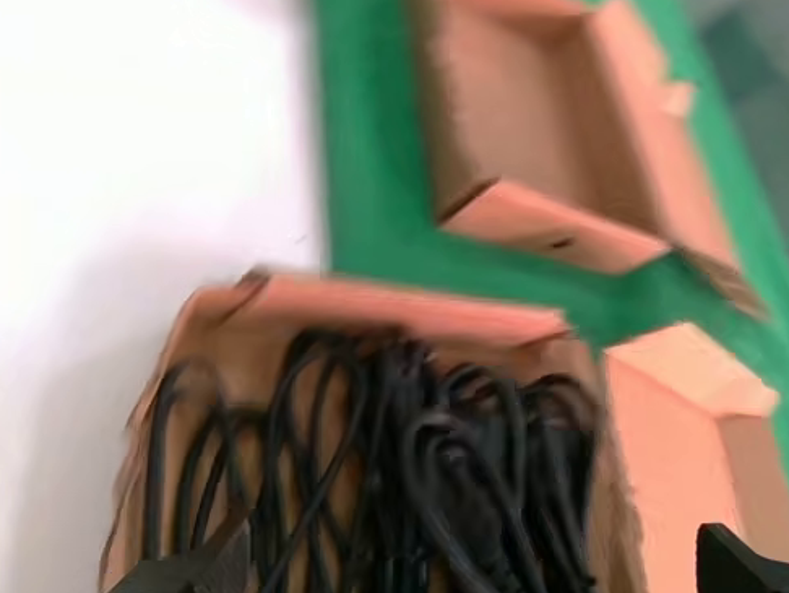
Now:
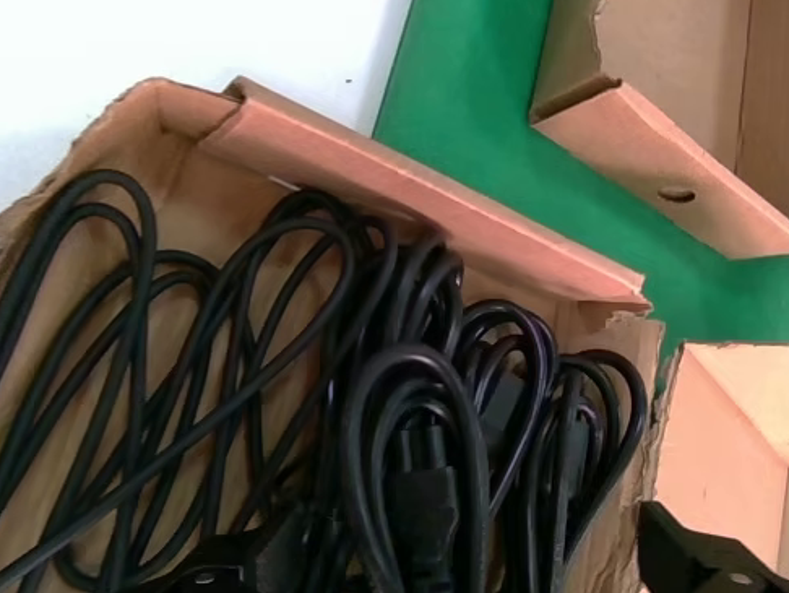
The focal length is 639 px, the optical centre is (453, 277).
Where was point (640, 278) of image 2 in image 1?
[559, 312]
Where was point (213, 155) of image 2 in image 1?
[236, 327]
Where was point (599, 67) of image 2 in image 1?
[480, 173]
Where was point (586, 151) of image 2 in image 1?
[486, 233]
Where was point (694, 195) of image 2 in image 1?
[572, 239]
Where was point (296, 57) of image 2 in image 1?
[259, 235]
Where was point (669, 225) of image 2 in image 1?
[562, 264]
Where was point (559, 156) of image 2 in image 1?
[467, 243]
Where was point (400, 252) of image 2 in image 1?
[389, 352]
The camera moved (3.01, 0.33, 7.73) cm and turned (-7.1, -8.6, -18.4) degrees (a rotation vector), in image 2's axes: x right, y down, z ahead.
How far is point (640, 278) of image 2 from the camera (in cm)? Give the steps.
Match in image 1: (559, 312)
Lens distortion: small
With the camera's turn undone = (559, 312) rotated by (7.1, 8.6, 18.4) degrees = (654, 282)
Disparity in x = 654 − 640 = 14 px
Pixels from centre = 654 − 453 = 201 px
Depth = (focal length × move right − pixels from centre × move ahead) / disparity = (639 × 3.01 − 201 × 7.73) / 14 = (1923.39 − 1553.73) / 14 = 369.66 / 14 = 26.4 cm
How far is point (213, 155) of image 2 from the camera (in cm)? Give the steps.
Match in image 1: (236, 327)
Lens distortion: small
With the camera's turn undone = (236, 327) rotated by (7.1, 8.6, 18.4) degrees = (344, 195)
Disparity in x = 344 − 213 = 131 px
Pixels from centre = 344 − 453 = -109 px
Depth = (focal length × move right − pixels from centre × move ahead) / disparity = (639 × 3.01 − (-109) × 7.73) / 131 = (1923.39 − (-842.57)) / 131 = 2765.96 / 131 = 21.1 cm
